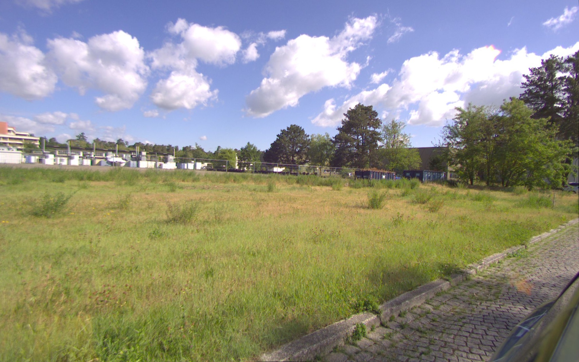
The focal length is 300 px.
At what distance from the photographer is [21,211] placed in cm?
740

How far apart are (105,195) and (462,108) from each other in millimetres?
40308

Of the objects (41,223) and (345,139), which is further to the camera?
(345,139)

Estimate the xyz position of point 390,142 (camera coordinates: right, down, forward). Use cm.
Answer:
(2549, -813, 7284)

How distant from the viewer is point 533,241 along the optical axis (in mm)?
7032

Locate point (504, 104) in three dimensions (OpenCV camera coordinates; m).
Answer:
(24.62, -7.87, 33.67)

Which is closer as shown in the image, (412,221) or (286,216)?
(412,221)

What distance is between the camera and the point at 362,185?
24.3 m

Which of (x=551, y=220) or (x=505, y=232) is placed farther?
(x=551, y=220)

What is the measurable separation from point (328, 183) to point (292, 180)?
3.07m

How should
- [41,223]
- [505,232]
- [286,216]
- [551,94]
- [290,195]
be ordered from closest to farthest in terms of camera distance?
[41,223] < [505,232] < [286,216] < [290,195] < [551,94]

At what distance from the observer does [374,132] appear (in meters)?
74.1

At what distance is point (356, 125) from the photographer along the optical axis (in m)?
74.0

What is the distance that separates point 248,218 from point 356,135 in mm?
72452

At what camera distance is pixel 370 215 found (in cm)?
1001

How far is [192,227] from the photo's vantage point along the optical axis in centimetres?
701

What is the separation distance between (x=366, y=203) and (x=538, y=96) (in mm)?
50429

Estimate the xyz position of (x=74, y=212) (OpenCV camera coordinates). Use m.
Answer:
(-5.83, 0.94, 8.28)

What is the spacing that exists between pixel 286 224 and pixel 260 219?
84 centimetres

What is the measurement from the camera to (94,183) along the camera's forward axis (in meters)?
17.1

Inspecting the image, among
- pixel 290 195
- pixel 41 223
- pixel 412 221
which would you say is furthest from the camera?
pixel 290 195

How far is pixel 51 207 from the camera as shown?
7.59 m

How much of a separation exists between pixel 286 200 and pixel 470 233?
7.89m
